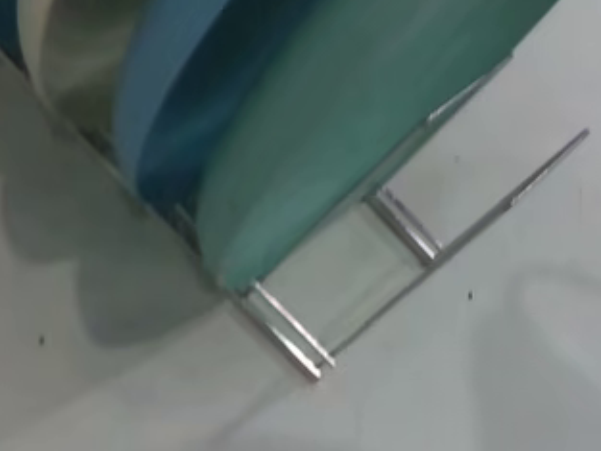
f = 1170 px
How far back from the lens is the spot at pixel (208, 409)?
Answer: 374mm
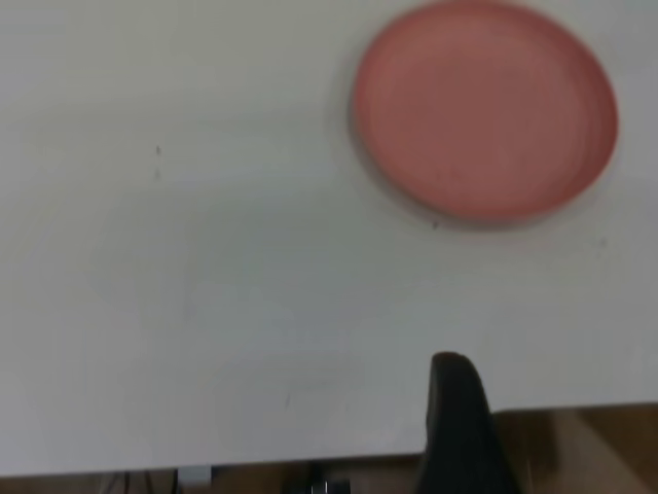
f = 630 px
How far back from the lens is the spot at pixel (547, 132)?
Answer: 495mm
